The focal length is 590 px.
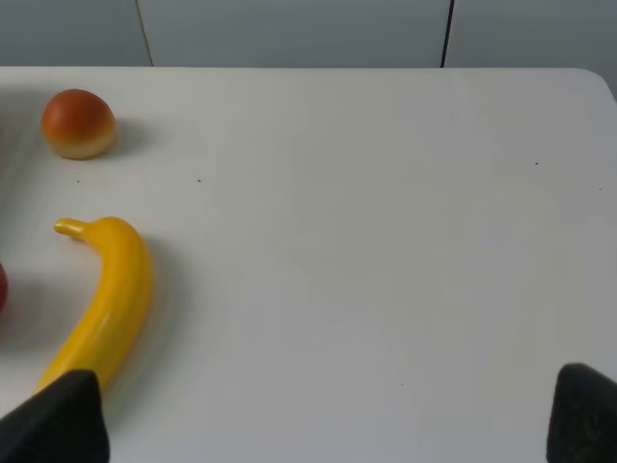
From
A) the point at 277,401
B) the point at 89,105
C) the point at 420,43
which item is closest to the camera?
the point at 277,401

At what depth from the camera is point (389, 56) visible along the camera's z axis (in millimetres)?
800

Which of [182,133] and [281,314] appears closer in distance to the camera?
[281,314]

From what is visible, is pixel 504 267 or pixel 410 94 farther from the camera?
pixel 410 94

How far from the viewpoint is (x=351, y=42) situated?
791mm

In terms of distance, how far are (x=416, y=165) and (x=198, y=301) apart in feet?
0.81

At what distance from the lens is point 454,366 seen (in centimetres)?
41.6

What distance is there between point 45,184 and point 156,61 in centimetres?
36.3

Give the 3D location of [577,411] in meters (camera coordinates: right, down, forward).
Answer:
(0.049, 0.032, 0.108)

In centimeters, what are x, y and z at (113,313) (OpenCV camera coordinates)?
(-13.4, 5.5, 40.2)

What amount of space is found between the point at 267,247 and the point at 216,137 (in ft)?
0.49

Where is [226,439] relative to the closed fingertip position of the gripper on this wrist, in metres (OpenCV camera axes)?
(-0.057, 0.104, 0.264)

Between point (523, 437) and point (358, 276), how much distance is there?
0.17 metres

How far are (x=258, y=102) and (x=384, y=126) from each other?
134mm

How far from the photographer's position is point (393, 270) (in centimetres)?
47.7

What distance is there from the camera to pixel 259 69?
2.138ft

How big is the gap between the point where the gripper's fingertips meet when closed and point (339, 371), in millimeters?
303

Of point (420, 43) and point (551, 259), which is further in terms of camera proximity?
point (420, 43)

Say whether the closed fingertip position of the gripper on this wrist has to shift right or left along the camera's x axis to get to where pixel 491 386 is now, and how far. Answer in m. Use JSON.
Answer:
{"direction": "right", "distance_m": 0.121}

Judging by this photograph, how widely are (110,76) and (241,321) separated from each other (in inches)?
13.81

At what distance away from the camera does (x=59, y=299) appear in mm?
461

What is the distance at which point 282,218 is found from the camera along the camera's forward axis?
0.52 m

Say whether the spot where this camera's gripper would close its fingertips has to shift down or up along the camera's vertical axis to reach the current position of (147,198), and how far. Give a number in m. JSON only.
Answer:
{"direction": "up", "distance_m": 0.061}

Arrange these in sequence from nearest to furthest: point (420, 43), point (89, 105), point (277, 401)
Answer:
point (277, 401) < point (89, 105) < point (420, 43)

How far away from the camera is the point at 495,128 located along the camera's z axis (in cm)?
59.6

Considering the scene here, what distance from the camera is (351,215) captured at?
20.40 inches

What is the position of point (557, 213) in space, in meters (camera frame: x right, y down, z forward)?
(0.218, -0.017, 0.522)
